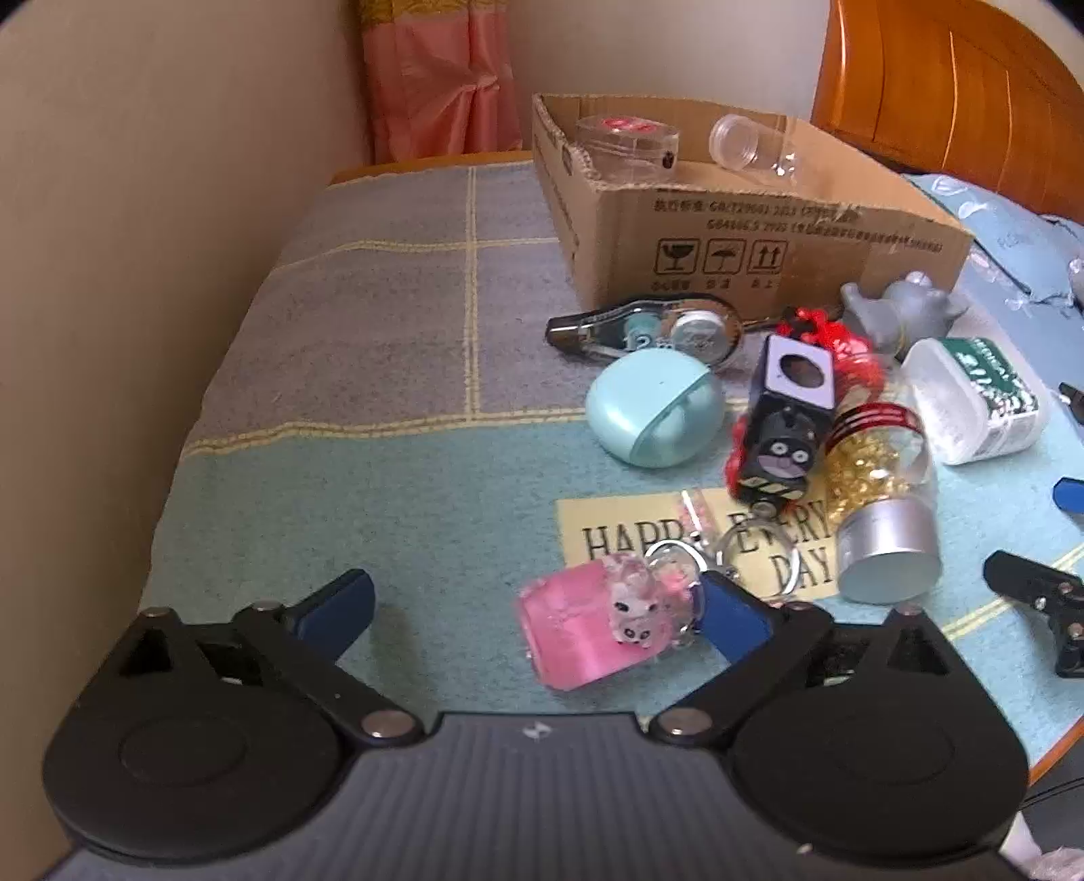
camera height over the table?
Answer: The lens's height over the table is 152 mm.
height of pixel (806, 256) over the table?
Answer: Relative to the table, the height of pixel (806, 256) is 48 mm.
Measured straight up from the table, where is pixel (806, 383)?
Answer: Pixel (806, 383) is 47 mm above the table.
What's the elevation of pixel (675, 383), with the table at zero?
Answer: Measured up from the table, pixel (675, 383) is at 22 mm.
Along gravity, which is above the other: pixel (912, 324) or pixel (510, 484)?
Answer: Of pixel (912, 324) and pixel (510, 484), pixel (912, 324) is higher.
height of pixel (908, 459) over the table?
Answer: Measured up from the table, pixel (908, 459) is at 41 mm.
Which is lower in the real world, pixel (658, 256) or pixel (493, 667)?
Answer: Of pixel (658, 256) and pixel (493, 667), pixel (493, 667) is lower.
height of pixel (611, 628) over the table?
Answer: Measured up from the table, pixel (611, 628) is at 29 mm.
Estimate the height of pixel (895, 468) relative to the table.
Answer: Pixel (895, 468) is 39 mm above the table.
